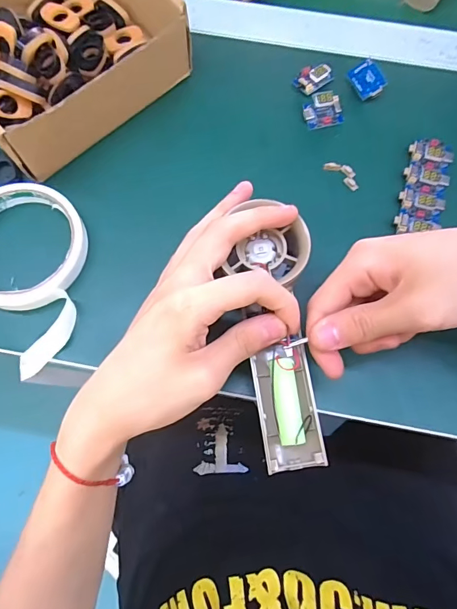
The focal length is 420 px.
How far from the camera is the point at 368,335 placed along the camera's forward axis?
0.753 ft

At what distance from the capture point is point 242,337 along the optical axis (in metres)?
0.240

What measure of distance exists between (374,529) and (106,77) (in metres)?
0.431

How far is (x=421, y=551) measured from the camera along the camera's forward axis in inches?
14.53

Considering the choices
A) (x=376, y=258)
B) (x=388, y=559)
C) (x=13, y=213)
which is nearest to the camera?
(x=376, y=258)

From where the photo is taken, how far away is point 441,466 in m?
0.471

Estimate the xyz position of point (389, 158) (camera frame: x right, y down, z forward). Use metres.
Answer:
(0.126, -0.114, 0.324)

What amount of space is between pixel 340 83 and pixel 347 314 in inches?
8.63

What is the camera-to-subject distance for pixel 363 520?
38.1cm

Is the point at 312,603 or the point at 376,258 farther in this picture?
the point at 312,603

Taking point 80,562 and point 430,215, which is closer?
point 80,562

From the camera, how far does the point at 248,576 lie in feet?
1.099

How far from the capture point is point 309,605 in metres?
0.308

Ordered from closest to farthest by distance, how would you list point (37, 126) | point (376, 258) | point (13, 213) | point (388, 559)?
1. point (376, 258)
2. point (37, 126)
3. point (13, 213)
4. point (388, 559)

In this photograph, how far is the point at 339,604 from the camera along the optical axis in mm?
312

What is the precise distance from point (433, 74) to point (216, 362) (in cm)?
31.7

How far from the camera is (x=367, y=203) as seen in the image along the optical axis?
0.319 m

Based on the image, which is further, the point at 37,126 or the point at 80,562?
the point at 37,126

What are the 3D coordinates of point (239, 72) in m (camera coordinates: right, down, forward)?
(0.009, -0.194, 0.348)

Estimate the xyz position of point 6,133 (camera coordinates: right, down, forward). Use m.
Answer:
(-0.146, -0.112, 0.273)

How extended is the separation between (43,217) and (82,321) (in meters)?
0.087

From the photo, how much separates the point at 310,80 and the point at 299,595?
40.3 cm
